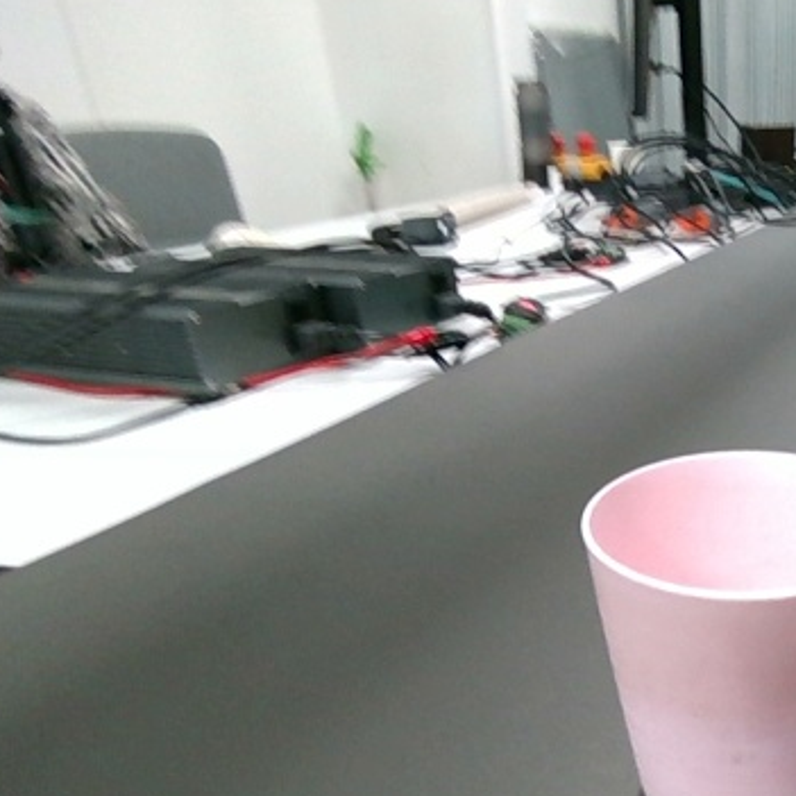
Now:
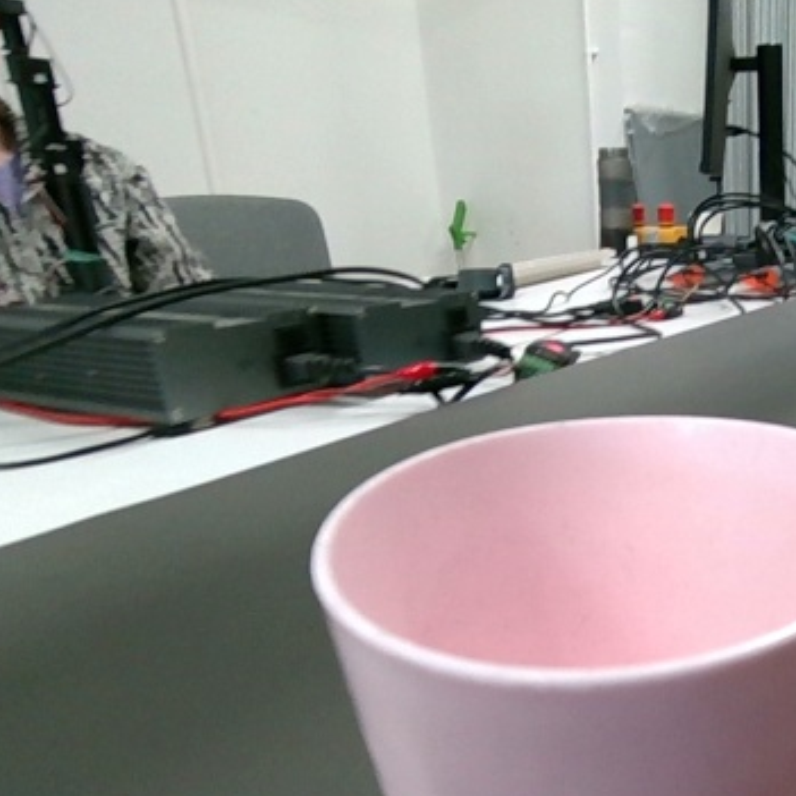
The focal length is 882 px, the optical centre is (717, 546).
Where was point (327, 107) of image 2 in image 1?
[216, 28]
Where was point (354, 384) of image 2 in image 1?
[359, 349]
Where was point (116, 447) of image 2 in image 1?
[165, 418]
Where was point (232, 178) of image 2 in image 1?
[121, 107]
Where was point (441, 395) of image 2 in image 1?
[441, 358]
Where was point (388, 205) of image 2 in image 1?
[290, 134]
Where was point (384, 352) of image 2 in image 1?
[380, 318]
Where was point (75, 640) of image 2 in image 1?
[258, 583]
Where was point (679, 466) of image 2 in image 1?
[769, 454]
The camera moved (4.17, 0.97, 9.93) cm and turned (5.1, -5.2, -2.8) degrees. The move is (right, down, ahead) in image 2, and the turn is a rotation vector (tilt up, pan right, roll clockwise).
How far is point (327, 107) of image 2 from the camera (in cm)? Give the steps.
Same point in image 1: (216, 28)
Lens distortion: small
Without the rotation = (216, 28) rotated by (-5.1, 5.2, 2.8) degrees = (358, 128)
Parallax in x = 358 - 327 = 31 px
Pixels from centre = 358 - 717 = -359 px
Depth = (focal length * move right - pixels from centre * move ahead) / parallax = (882 * 4.17 - (-359) * 9.93) / 31 = (3677.94 - (-3564.87)) / 31 = 7242.81 / 31 = 233.6 cm
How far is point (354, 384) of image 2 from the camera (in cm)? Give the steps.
Same point in image 1: (359, 349)
Lens distortion: small
Without the rotation = (359, 349) rotated by (-5.1, 5.2, 2.8) degrees = (462, 420)
Parallax in x = 462 - 354 = 108 px
Pixels from centre = 462 - 717 = -255 px
Depth = (focal length * move right - pixels from centre * move ahead) / parallax = (882 * 4.17 - (-255) * 9.93) / 108 = (3677.94 - (-2532.15)) / 108 = 6210.09 / 108 = 57.5 cm
